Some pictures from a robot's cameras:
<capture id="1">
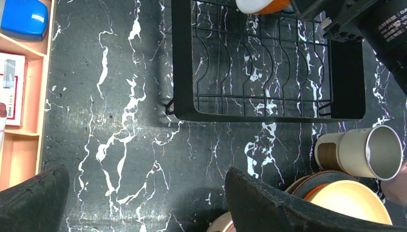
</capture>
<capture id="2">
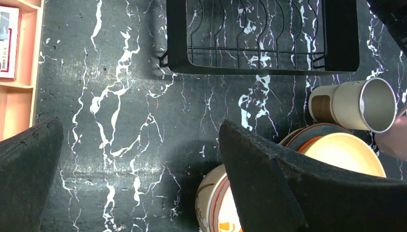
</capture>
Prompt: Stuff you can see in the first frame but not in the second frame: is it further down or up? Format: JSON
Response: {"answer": "up"}

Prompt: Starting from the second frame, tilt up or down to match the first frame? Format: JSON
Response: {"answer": "up"}

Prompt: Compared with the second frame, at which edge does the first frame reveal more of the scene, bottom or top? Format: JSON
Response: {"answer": "top"}

